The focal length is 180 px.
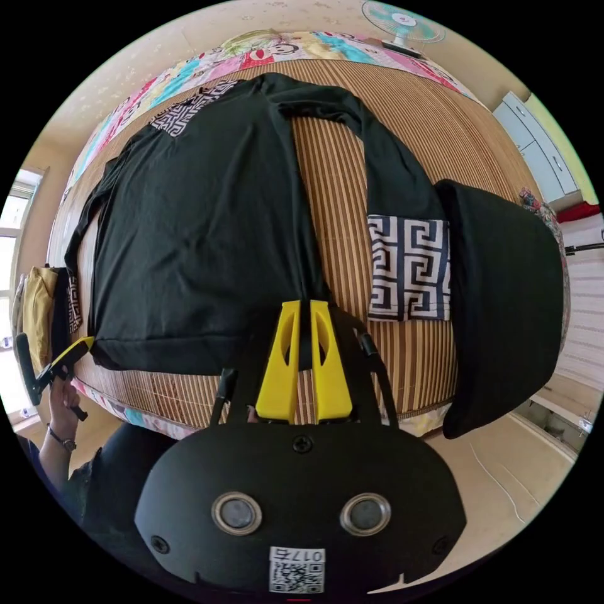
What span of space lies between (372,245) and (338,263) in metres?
0.036

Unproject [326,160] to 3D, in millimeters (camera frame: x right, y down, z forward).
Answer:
(26, -158, 150)

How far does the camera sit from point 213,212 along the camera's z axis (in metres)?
0.151

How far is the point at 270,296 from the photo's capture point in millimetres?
148

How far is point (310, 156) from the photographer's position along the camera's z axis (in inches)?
5.91

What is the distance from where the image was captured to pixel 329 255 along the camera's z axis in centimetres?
15.3

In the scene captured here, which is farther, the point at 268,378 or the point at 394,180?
the point at 394,180

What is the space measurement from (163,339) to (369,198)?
253mm

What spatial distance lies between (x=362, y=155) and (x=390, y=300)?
16.5 cm

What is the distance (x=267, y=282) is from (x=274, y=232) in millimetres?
45

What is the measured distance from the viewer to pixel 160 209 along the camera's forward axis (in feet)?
0.502

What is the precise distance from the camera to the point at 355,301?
15.3cm

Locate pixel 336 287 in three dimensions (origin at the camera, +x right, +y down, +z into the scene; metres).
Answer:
(0.029, -0.018, 0.154)

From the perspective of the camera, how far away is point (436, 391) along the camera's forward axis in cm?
15.1

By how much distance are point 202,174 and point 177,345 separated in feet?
0.631

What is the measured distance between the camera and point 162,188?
15.3 centimetres

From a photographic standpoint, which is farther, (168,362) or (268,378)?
(168,362)

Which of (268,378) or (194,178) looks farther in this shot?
(194,178)

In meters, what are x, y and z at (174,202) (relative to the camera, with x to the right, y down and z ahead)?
(-0.149, -0.123, 0.153)

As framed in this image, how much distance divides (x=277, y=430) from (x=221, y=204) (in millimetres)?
190

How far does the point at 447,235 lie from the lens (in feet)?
0.413
